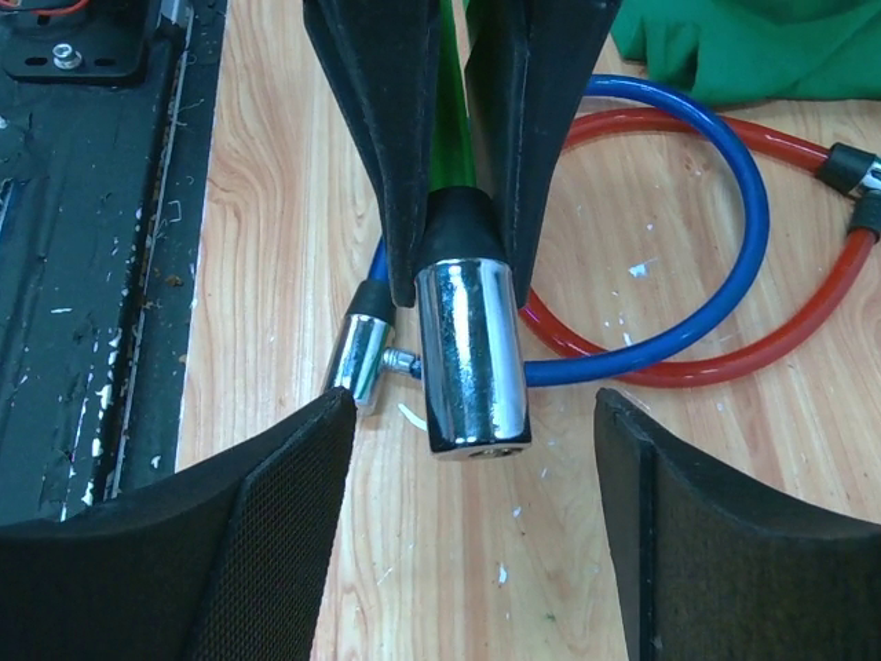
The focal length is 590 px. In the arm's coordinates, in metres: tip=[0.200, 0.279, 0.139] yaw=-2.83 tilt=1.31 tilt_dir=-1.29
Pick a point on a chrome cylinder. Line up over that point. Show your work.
Chrome cylinder: pixel (472, 364)
Where the gripper would land: (474, 404)
Gap right in the image ≈ -0.003 m
Gap up in the image ≈ -0.003 m
Image right, in the arm's axes = (cos(yaw), sin(yaw)) = (cos(-2.83), sin(-2.83)) = (-0.952, -0.307)
Image up, in the arm's axes = (-sin(yaw), cos(yaw)) = (0.307, -0.952)
Move = gap right × image right + gap up × image up = -0.003 × (-0.952, -0.307) + (-0.003) × (0.307, -0.952) = (0.002, 0.004) m
Goal = tip + move = (0.200, 0.279) + (0.002, 0.004) = (0.202, 0.283) m
Distance to move = √(0.002² + 0.004²) = 0.004 m
Already lined up (within 0.02 m)? 0.004 < 0.02, so yes
